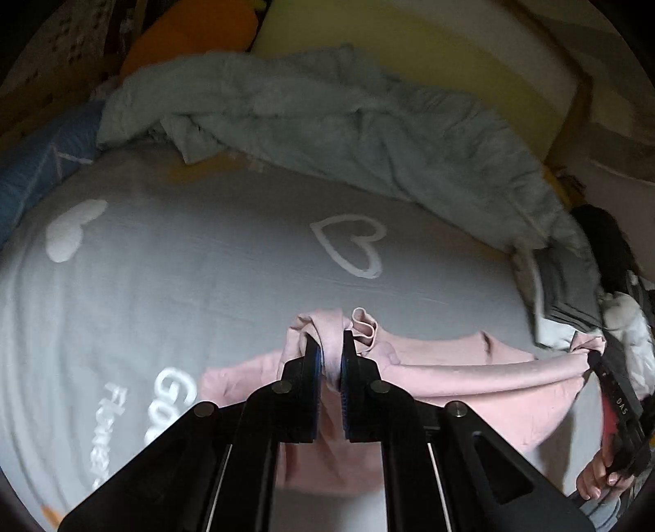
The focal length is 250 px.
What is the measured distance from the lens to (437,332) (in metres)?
0.270

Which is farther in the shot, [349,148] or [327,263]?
[349,148]

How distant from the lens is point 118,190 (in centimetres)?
28.0

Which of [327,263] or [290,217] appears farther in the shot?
[290,217]

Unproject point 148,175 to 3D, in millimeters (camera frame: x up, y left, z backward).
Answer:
(164, 295, -319)

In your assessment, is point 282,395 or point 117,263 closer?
point 282,395

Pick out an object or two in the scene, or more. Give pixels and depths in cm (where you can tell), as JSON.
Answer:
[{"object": "small pink garment", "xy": [463, 377]}, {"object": "rumpled grey-green duvet", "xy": [328, 123], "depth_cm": 44.5}, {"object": "grey bedsheet", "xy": [205, 262], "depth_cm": 24.8}]

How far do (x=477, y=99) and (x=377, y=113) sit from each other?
1.671 ft

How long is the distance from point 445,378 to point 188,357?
21.3cm

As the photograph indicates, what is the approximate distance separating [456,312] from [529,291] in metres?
0.203

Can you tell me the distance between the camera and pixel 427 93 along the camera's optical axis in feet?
2.012

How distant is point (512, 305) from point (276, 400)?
17.46 inches

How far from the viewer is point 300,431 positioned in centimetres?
6.5

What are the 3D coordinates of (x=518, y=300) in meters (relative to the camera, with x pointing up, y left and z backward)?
(-0.049, -0.357, -0.366)

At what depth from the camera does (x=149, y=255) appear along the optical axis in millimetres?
230

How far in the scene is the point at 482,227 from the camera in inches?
17.61

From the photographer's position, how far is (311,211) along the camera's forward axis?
37.1cm

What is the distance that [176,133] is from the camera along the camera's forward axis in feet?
1.168
